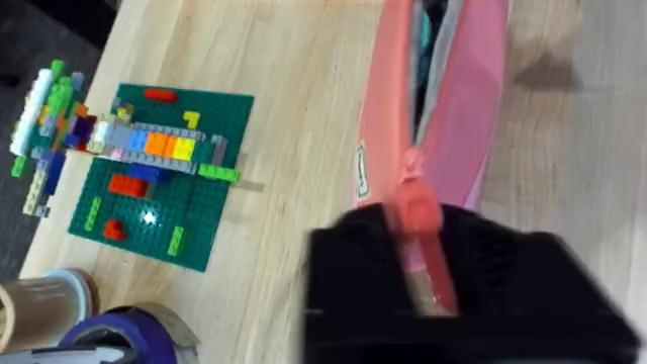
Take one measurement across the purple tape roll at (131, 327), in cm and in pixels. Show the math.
True span ≈ 7.1 cm
Opposite edges: (79, 323), (172, 343)
Span in pixels = √((172 − 79)² + (343 − 323)²) = 95 px
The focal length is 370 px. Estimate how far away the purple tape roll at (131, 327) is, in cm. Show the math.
Distance = focal length × true span ÷ span in pixels = 370 × 7.1 ÷ 95 = 27.7 cm
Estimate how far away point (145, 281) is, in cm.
32.5
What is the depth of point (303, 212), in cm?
29.8
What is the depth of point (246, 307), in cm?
29.3
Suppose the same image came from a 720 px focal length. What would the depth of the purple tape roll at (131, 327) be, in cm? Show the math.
Distance = focal length × true span ÷ span in pixels = 720 × 7.1 ÷ 95 = 53.8 cm
